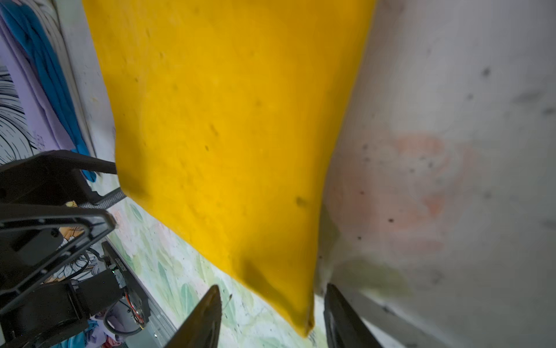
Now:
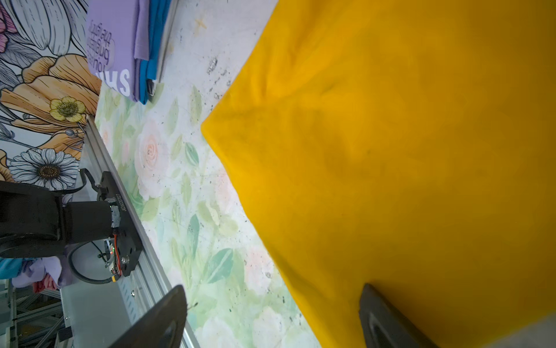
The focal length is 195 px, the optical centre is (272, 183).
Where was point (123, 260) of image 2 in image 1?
[138, 312]
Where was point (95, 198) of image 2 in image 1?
[102, 269]
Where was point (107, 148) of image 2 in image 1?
hidden
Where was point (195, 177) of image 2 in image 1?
[146, 231]
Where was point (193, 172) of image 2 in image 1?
[143, 227]
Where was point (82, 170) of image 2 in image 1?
[84, 249]
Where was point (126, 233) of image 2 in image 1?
[131, 289]
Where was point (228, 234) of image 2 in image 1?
[180, 272]
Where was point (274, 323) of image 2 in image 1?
[229, 336]
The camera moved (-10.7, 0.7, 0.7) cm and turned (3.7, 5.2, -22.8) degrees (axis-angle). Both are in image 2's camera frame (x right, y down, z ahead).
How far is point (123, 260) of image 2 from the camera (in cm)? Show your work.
Same point in image 1: (138, 312)
Lens distortion: small, but non-square pixels can throw off triangulation
Estimated depth ≈ 30.8 cm
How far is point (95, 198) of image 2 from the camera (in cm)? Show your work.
Same point in image 1: (102, 269)
Lens distortion: small, but non-square pixels can throw off triangulation
Estimated depth ≈ 39.7 cm
